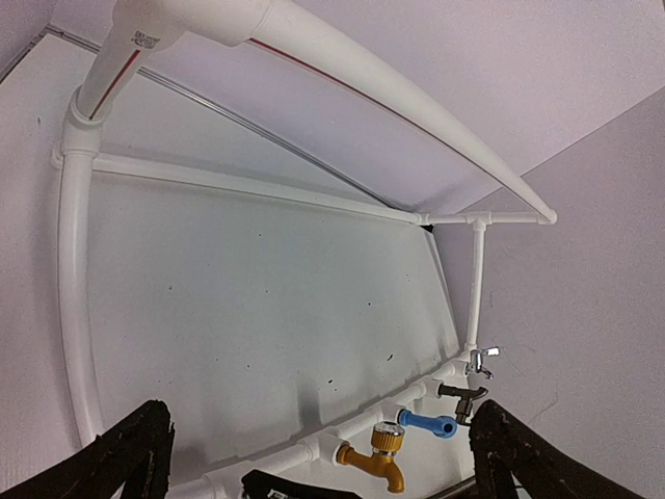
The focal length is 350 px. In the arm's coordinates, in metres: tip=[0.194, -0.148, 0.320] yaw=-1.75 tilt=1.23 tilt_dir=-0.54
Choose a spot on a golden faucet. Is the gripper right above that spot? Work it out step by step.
Golden faucet: pixel (376, 457)
Going straight down, the gripper lands at: (104, 428)
Error right in the image ≈ 0.279 m
Error up in the image ≈ -0.002 m
Image right, in the arm's axes = (cos(yaw), sin(yaw)) = (cos(-1.75), sin(-1.75)) = (-0.178, -0.984)
Image up, in the arm's axes = (-sin(yaw), cos(yaw)) = (0.984, -0.178)
Move = error right × image right + error up × image up = 0.279 × (-0.178, -0.984) + (-0.002) × (0.984, -0.178) = (-0.052, -0.274) m
Goal = tip + move = (0.194, -0.148) + (-0.052, -0.274) = (0.142, -0.422) m
Distance to move = √((-0.052)² + (-0.274)²) = 0.279 m
Lined up (within 0.02 m)? 0.279 ≥ 0.02, so no
